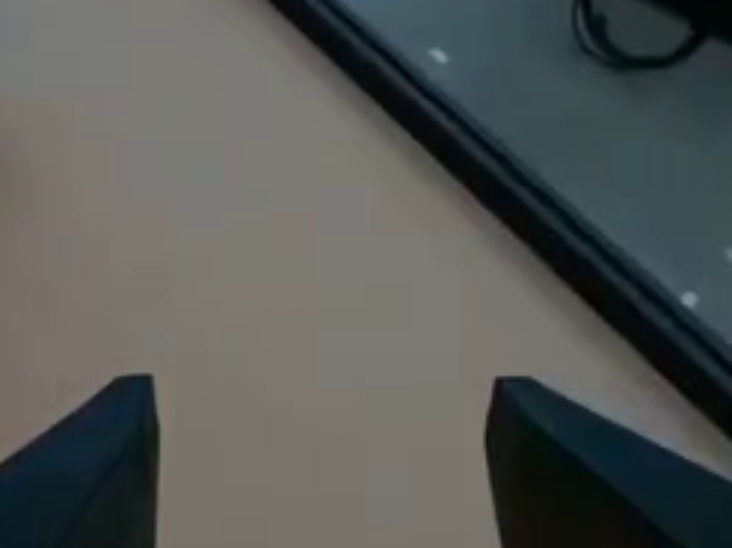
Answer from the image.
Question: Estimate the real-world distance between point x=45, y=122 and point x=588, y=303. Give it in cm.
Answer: Approximately 24.2 cm

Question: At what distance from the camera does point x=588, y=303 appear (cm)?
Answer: Approximately 41.7 cm

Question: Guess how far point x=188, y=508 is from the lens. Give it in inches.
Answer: Approximately 11.9 in

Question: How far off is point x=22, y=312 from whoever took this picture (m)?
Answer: Approximately 0.331 m

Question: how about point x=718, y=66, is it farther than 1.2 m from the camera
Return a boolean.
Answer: True

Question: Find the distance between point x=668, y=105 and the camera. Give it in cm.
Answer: Approximately 210.7 cm

